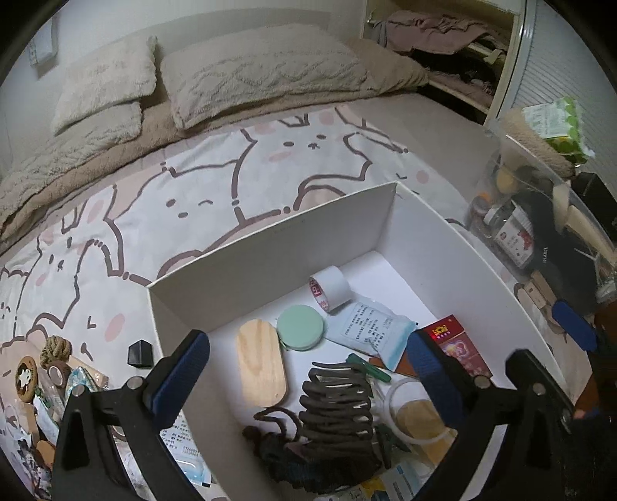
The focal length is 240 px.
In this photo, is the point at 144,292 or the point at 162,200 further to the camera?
the point at 162,200

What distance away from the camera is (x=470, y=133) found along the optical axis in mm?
596

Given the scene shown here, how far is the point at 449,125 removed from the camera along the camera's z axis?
60.4cm

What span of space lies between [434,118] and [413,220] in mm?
691

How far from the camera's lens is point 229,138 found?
46.0 centimetres

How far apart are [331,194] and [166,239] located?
0.892 ft

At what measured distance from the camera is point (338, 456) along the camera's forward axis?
0.130m

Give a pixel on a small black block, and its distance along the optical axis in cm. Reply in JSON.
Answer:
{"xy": [141, 353], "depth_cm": 20.3}

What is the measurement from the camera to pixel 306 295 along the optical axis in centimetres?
27.3

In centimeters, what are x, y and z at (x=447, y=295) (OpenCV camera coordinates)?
(15.7, 3.4, 22.7)

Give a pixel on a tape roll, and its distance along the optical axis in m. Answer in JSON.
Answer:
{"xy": [330, 287], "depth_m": 0.236}

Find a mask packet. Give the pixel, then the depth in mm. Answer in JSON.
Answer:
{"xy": [372, 331], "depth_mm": 227}

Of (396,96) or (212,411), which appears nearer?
(212,411)

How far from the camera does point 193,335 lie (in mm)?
98

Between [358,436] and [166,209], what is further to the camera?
[166,209]

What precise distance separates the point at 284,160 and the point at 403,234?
287mm

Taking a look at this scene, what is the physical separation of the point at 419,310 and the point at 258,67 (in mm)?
726

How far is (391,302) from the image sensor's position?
0.897 ft

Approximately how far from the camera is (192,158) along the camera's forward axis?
0.420 meters

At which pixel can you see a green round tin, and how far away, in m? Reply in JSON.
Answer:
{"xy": [301, 328], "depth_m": 0.240}

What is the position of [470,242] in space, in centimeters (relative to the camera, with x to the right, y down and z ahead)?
(28.4, -3.8, 33.7)

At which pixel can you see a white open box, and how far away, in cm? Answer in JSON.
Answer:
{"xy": [278, 239], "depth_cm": 20.1}
